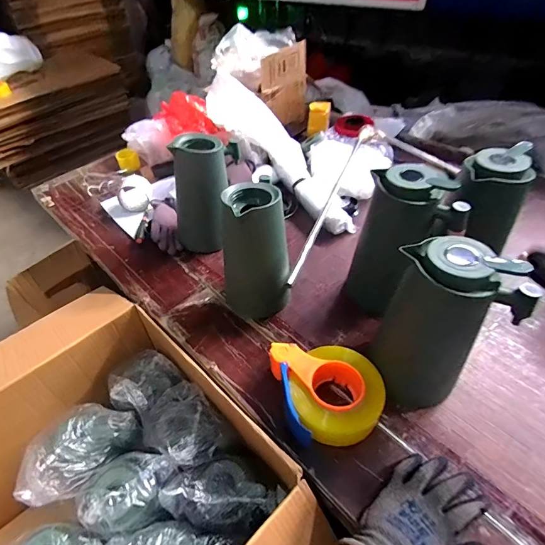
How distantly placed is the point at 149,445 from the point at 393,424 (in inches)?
15.73

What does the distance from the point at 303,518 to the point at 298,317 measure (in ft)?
1.099

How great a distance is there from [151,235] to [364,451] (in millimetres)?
629

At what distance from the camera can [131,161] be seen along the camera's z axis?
112.8 centimetres

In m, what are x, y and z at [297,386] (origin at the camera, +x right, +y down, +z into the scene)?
(0.036, 0.170, 0.533)

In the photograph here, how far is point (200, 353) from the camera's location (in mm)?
639

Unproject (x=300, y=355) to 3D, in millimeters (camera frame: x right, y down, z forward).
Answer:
(42, 130, 563)

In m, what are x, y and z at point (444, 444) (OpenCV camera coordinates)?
(0.243, 0.247, 0.525)

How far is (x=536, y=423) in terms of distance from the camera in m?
0.544

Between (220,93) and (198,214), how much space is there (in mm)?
410

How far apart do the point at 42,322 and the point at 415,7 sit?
2422 millimetres

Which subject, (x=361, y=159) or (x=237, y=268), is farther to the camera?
(x=361, y=159)

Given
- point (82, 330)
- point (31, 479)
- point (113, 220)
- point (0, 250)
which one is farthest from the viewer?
point (0, 250)

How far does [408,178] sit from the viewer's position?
56.6cm

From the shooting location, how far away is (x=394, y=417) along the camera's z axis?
21.86 inches

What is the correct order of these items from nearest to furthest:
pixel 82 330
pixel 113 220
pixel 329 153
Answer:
pixel 82 330 → pixel 113 220 → pixel 329 153

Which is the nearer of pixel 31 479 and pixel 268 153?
pixel 31 479

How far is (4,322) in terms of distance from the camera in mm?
1579

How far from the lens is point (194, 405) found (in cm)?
63.1

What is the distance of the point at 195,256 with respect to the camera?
0.828 m

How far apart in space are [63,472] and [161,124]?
929mm

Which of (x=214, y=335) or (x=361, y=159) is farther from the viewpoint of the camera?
(x=361, y=159)

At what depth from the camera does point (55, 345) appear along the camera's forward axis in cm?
65.7
